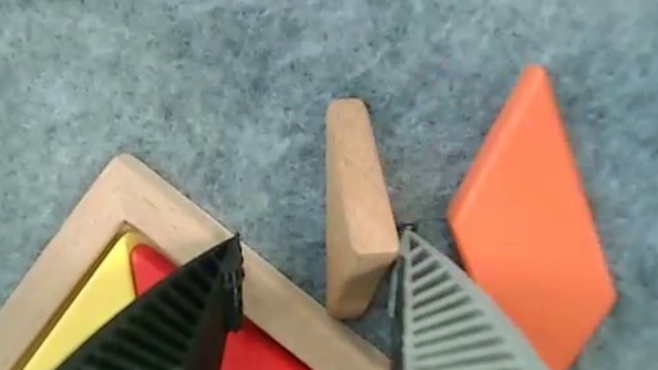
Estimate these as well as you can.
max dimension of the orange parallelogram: 50 mm
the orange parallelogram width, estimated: 25 mm
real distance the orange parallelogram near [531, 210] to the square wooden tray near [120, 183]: 81 mm
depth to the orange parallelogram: 110 mm
